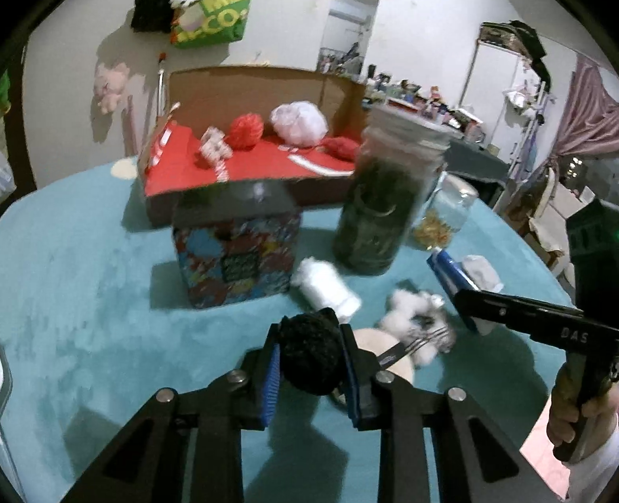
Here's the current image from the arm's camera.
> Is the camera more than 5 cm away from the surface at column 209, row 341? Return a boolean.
true
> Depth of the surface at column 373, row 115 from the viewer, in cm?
13.1 cm
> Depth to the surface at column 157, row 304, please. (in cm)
13.8 cm
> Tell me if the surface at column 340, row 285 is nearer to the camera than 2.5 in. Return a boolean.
false
